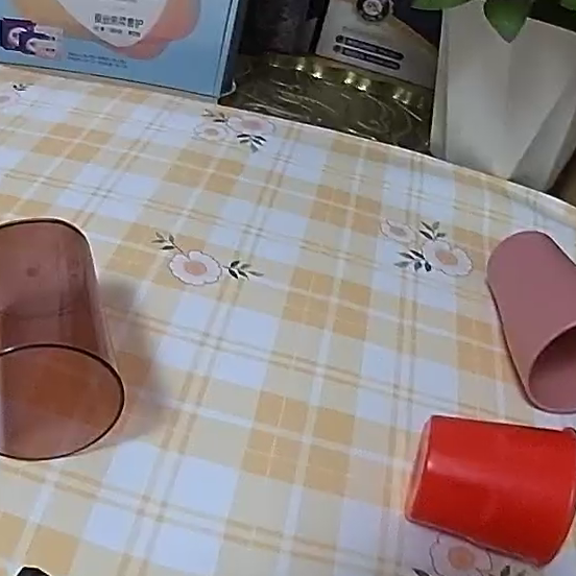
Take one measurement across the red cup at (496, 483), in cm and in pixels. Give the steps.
Physical size ~ 5.4 cm
Edges: (481, 546), (511, 423)
Size in the image = sqrt((511 - 481)**2 + (546 - 423)**2) = 127 px
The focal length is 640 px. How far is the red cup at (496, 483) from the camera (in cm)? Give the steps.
Depth = focal length * physical size / size in the image = 640 * 5.4 / 127 = 27.2 cm
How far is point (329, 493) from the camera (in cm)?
29.2
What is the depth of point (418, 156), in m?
0.520
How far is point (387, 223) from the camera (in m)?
0.448
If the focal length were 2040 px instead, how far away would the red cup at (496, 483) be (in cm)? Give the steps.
Depth = focal length * physical size / size in the image = 2040 * 5.4 / 127 = 86.7 cm
